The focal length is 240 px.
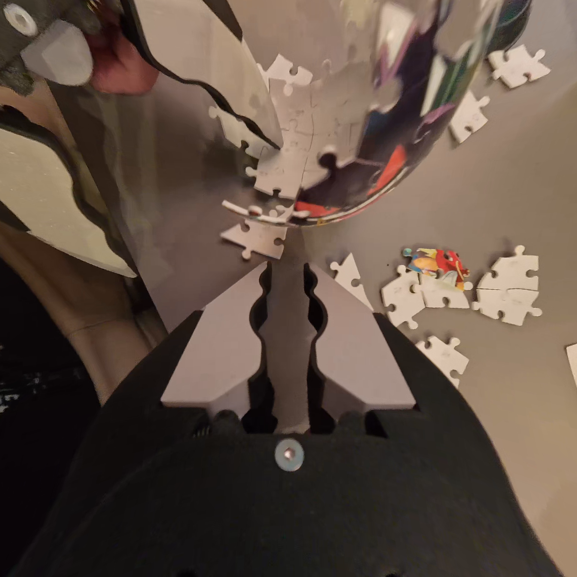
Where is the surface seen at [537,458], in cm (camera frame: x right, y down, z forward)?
(16.3, 11.1, 15.9)

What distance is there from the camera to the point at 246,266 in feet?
0.518

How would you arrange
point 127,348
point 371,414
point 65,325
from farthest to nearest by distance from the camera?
point 127,348
point 65,325
point 371,414

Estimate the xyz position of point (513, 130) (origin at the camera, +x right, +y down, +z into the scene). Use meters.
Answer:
(0.156, -0.109, 0.167)

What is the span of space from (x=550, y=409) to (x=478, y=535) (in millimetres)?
190

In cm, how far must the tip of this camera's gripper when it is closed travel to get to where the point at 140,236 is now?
9.8

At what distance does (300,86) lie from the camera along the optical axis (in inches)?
6.28

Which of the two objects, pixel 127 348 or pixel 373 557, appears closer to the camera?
pixel 373 557

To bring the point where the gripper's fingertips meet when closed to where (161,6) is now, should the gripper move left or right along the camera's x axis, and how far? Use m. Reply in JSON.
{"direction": "left", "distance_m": 0.045}

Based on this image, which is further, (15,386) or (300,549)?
(15,386)

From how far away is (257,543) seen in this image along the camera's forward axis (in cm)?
3.9

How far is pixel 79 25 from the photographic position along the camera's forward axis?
0.262 ft

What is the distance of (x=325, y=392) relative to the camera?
0.233ft

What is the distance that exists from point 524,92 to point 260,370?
0.838 feet

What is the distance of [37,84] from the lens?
159mm

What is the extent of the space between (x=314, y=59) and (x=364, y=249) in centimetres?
13.3

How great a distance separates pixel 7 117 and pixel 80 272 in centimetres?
10.6

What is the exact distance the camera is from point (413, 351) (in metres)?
0.079

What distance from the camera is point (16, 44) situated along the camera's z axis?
0.241 ft

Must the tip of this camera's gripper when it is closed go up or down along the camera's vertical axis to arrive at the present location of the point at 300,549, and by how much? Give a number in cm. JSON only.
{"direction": "down", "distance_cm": 5.6}

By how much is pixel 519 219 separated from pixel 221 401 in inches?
8.53

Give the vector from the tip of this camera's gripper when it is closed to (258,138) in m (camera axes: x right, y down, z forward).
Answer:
(-0.020, -0.083, 0.006)

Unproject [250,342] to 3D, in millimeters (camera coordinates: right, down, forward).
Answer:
(-13, 18, 81)

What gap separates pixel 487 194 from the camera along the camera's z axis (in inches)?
6.50

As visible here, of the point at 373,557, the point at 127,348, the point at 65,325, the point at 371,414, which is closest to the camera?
the point at 373,557

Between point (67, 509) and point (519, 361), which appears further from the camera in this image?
point (519, 361)

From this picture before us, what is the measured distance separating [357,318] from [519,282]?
0.477 feet
